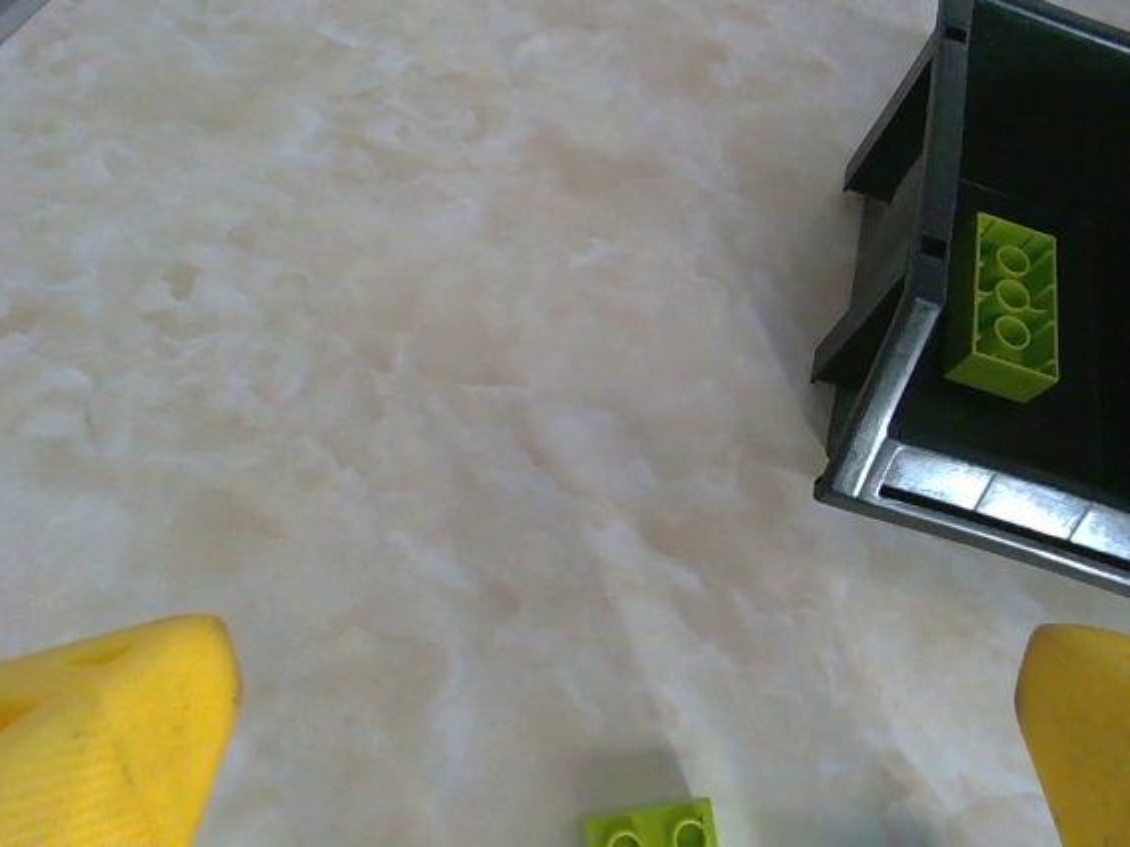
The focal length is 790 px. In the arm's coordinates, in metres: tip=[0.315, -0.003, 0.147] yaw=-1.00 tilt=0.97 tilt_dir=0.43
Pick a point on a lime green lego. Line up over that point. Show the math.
Lime green lego: pixel (1001, 298)
Going straight down, the gripper lands at: (522, 738)
Gap right in the image ≈ 0.161 m
Gap up in the image ≈ 0.146 m
Image right, in the arm's axes = (cos(yaw), sin(yaw)) = (cos(-1.00), sin(-1.00)) = (0.540, -0.841)
Image up, in the arm's axes = (-sin(yaw), cos(yaw)) = (0.841, 0.540)
Move = gap right × image right + gap up × image up = 0.161 × (0.540, -0.841) + 0.146 × (0.841, 0.540) = (0.210, -0.057) m
Goal = tip + move = (0.315, -0.003) + (0.210, -0.057) = (0.525, -0.060) m
Length of the move = √(0.210² + (-0.057)²) = 0.218 m
Lined up before moving (within 0.02 m)? 0.218 ≥ 0.02, so no
